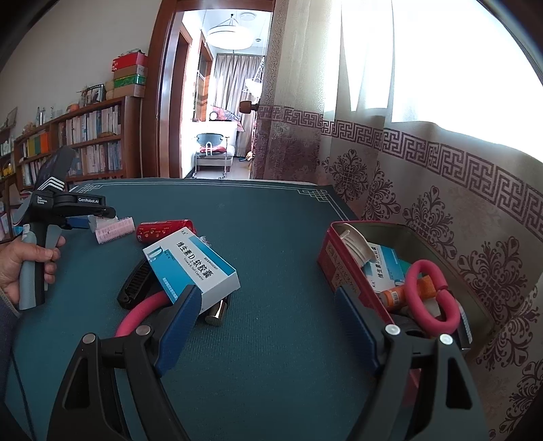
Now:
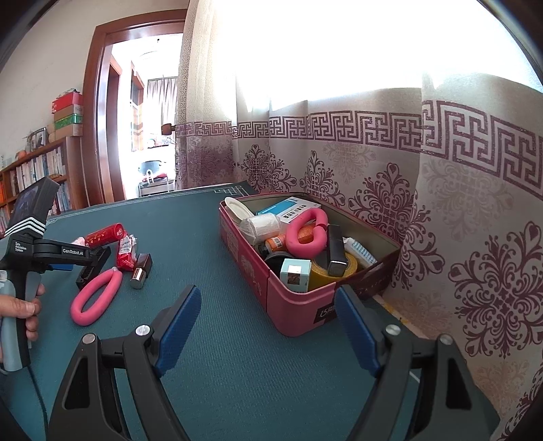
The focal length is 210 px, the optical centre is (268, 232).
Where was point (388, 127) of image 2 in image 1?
[521, 199]
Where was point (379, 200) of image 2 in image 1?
[489, 268]
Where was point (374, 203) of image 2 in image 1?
[484, 269]
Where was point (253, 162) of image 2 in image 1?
[346, 168]
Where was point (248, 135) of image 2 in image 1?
[347, 137]
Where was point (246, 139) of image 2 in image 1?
[343, 141]
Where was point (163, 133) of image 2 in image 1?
[239, 110]
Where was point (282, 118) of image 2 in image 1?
[402, 134]
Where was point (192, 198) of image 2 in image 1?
[274, 196]
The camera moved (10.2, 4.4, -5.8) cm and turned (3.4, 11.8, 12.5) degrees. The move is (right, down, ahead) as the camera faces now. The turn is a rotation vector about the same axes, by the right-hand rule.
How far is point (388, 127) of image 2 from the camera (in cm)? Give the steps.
Match in image 1: (521, 199)
Lens distortion: too large to triangulate
Depth by eye ≈ 21.5 cm
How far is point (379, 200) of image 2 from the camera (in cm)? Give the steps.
Match in image 1: (489, 268)
Lens distortion: too large to triangulate
Depth by eye ≈ 26.5 cm
